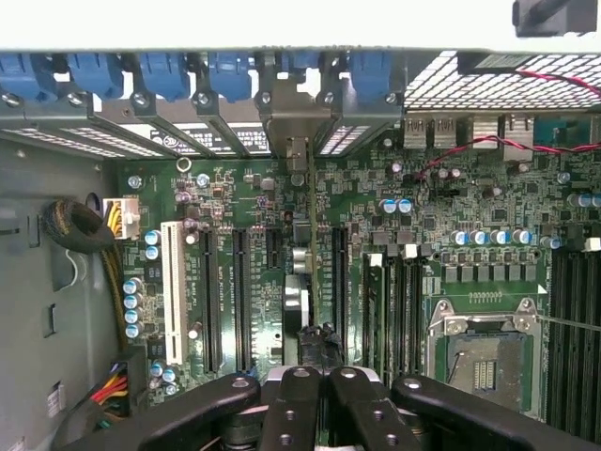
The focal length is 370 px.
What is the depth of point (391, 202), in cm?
22.4
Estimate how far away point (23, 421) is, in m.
0.154
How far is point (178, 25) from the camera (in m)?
0.077
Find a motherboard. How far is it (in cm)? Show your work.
Pixel: (428, 267)
Opposite edges: (124, 259), (578, 279)
Size in pixels = sqrt((578 - 124)**2 + (279 - 259)**2) = 454 px
True size ~ 29.0 cm
Distance from the camera = focal length * true size / size in pixels = 370 * 29.0 / 454 = 23.6 cm
